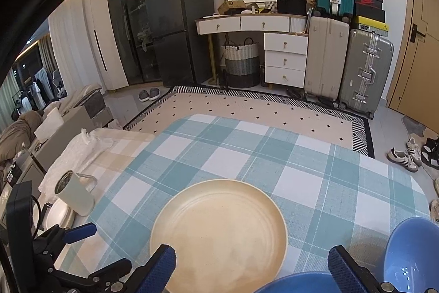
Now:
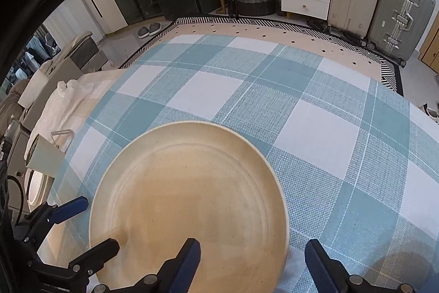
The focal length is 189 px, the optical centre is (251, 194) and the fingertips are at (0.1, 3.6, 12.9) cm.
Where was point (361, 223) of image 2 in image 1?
[329, 230]
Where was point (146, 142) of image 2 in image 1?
[193, 191]
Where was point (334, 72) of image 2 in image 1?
[306, 145]
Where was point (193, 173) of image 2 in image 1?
[228, 209]
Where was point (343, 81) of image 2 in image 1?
[312, 149]
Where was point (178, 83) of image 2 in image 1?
[206, 154]
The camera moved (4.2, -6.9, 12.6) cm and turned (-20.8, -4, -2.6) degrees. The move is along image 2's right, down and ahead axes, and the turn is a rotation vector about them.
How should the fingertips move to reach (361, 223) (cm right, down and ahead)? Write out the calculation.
Same point in image 1: (329, 230)
Lens distortion: significant, but it mostly cancels in the depth
Without the rotation = (329, 230) rotated by (20.8, 4, 2.6) degrees = (344, 165)
Parallax in y = 165 - 223 = -58 px
Pixels from centre = 165 - 194 = -29 px
Depth = (focal length * move down - pixels from centre * move ahead) / parallax = (189 * (-6.9) - (-29) * 12.6) / (-58) = (-1304.1 - (-365.4)) / (-58) = -938.7 / (-58) = 16.2 cm
Right of the camera ≈ 10.8 cm
Down from the camera ≈ 2.8 cm
Offset = (right, down, depth) - fingertips = (10.8, 2.8, 16.2) - (0.1, 3.6, 12.9) = (10.7, -0.8, 3.3) cm
Between the fingers? no
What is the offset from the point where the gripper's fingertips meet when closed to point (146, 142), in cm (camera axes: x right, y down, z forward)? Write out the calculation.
Same point in image 1: (193, 191)
Lens distortion: too large to triangulate
Depth ≈ 18.1 cm
Right of the camera ≈ -11.8 cm
Down from the camera ≈ -5.9 cm
Offset = (right, down, depth) - fingertips = (-11.8, -5.9, 18.1) - (0.1, 3.6, 12.9) = (-11.9, -9.5, 5.2) cm
Between the fingers? no
